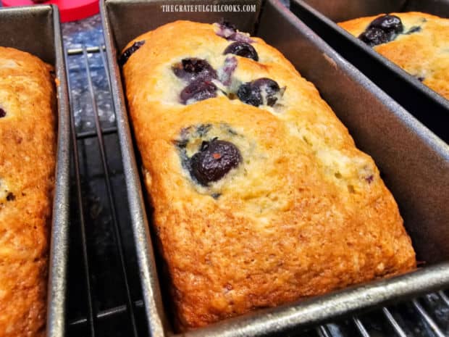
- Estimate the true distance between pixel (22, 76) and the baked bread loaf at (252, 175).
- 90 millimeters
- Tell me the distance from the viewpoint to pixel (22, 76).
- 198 millimeters
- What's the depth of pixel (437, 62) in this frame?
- 226 millimeters
